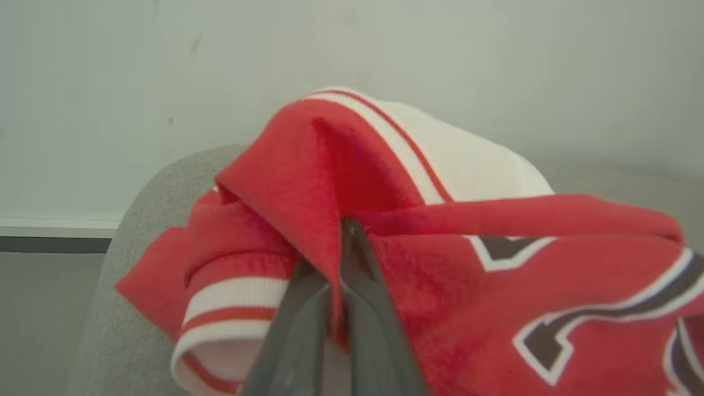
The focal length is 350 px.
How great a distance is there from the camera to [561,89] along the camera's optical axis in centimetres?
43.0

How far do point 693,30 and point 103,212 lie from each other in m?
0.769

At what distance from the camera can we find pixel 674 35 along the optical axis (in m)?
0.391

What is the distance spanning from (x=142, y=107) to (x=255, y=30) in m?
0.152

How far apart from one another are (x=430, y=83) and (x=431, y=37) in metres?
0.052

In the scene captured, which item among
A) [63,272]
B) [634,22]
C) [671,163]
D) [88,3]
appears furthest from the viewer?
[671,163]

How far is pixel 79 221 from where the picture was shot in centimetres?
46.3

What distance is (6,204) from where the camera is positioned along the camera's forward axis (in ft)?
1.416

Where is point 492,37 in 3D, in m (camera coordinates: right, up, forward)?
(0.149, 0.169, 0.374)

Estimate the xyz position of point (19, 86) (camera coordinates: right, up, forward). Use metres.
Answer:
(-0.334, 0.112, 0.336)

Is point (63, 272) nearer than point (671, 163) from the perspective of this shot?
Yes

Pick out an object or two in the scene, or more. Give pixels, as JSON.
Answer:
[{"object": "red clothing", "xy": [499, 270]}, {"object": "grey seat", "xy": [115, 376]}]

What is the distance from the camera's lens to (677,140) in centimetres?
51.2

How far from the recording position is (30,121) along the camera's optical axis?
1.192 feet

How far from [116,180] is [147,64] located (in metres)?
0.173

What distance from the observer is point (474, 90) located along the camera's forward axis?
0.416 metres

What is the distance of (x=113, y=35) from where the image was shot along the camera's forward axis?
0.320m

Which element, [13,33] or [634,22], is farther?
[634,22]
